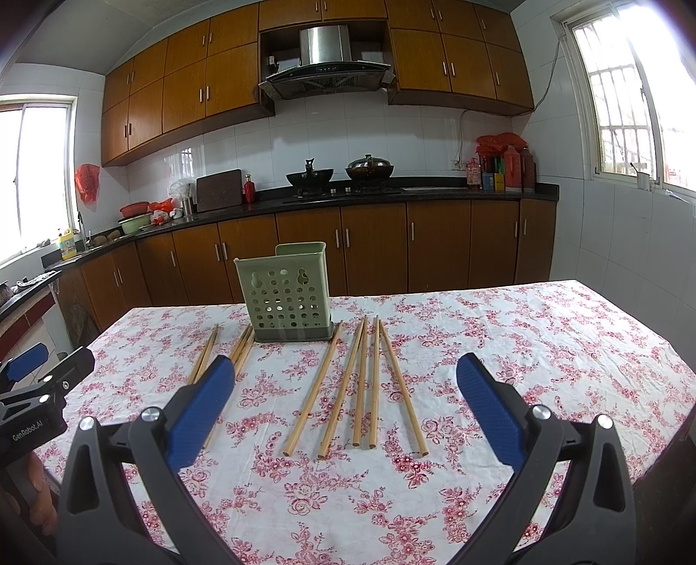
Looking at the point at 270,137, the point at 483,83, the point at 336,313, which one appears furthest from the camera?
the point at 270,137

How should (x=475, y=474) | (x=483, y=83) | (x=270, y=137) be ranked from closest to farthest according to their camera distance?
(x=475, y=474), (x=483, y=83), (x=270, y=137)

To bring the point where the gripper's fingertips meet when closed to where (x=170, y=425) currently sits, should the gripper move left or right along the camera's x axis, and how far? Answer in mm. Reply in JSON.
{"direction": "left", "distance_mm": 57}

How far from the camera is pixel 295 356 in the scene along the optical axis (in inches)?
14.55

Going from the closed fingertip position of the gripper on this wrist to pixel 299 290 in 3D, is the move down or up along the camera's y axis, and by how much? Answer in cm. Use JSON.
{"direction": "up", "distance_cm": 2.7}

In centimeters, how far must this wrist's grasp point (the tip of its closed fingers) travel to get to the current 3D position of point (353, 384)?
20.0

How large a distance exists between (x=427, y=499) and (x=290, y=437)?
0.479 feet

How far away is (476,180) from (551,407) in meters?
1.978

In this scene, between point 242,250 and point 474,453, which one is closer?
point 474,453

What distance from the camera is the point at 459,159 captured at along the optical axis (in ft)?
5.967

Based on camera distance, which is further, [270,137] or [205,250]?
[270,137]

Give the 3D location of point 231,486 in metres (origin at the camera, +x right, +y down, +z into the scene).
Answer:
(-0.105, 0.185, 0.174)

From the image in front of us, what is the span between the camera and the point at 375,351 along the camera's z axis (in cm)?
36.3

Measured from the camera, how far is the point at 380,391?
0.969 ft

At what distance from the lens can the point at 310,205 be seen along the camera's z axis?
1.429m

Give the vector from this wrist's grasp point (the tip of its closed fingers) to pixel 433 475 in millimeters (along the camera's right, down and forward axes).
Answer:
(75, 132, 52)

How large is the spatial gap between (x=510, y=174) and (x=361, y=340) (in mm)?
1820

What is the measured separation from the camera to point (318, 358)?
14.33 inches

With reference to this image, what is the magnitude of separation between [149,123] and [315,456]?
2.300 meters

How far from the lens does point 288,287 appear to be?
37.1 cm

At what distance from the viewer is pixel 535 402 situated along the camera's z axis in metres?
0.230

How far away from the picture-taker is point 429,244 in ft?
4.971

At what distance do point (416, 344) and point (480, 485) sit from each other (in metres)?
0.232

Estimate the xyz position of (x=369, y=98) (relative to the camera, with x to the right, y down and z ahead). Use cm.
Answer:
(17.0, -140.2, 166.7)

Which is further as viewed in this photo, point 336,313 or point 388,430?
point 336,313

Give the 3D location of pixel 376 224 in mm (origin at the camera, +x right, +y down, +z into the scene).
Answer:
(163, -332, 1472)

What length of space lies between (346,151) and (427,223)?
2.815 ft
